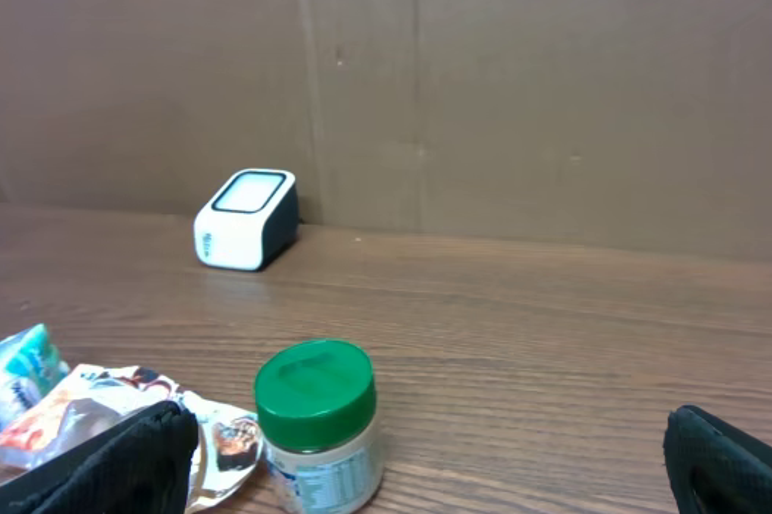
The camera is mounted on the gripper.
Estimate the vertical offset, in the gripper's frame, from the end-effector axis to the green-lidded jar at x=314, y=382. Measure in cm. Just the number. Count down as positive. 10.1
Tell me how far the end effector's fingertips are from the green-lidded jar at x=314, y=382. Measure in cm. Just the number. 18.2
